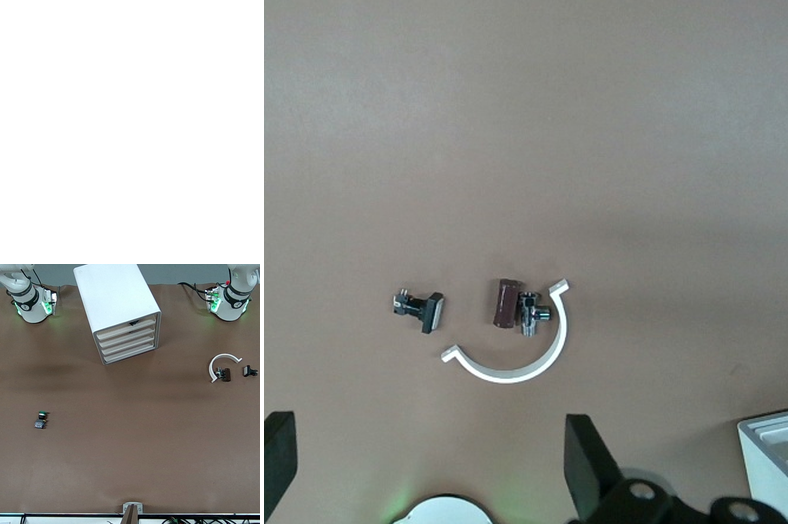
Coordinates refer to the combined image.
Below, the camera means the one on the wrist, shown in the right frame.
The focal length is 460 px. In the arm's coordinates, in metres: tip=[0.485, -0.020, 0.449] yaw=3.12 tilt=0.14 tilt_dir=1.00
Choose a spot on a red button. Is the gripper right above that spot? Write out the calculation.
Red button: pixel (503, 303)
Spot straight below the gripper: (475, 244)
Error right in the image ≈ 0.038 m
Error up in the image ≈ -0.075 m
Image right, in the arm's axes = (cos(yaw), sin(yaw)) = (cos(3.12), sin(3.12)) = (-1.000, 0.022)
Image up, in the arm's axes = (-sin(yaw), cos(yaw)) = (-0.022, -1.000)
Move = error right × image right + error up × image up = 0.038 × (-1.000, 0.022) + (-0.075) × (-0.022, -1.000) = (-0.036, 0.076) m
Target = tip + move = (0.485, -0.020) + (-0.036, 0.076) = (0.449, 0.056) m
Length of the move = √((-0.036)² + 0.076²) = 0.084 m
Lined up (within 0.02 m)? 0.084 ≥ 0.02, so no
